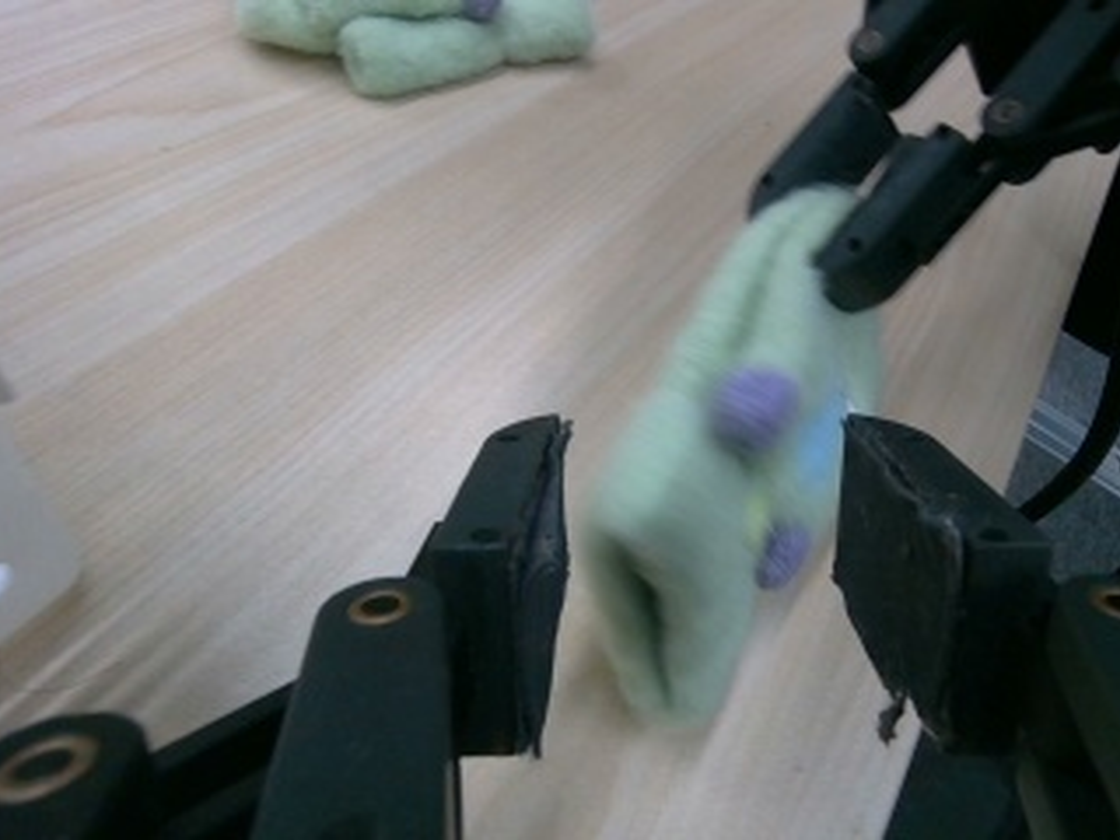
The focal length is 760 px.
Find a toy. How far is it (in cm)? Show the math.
Position in the image: (414, 43)
Edge pixels: (299, 49), (586, 49)
Apparent size = 586 - 299 = 287 px
Real size ≈ 9.3 cm
Depth = focal length × real size / apparent size = 760 × 9.3 / 287 = 24.6 cm
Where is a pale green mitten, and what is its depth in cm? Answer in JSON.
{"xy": [708, 519], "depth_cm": 13.9}
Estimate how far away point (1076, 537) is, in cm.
101.9
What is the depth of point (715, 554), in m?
0.139
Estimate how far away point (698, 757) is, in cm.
15.1
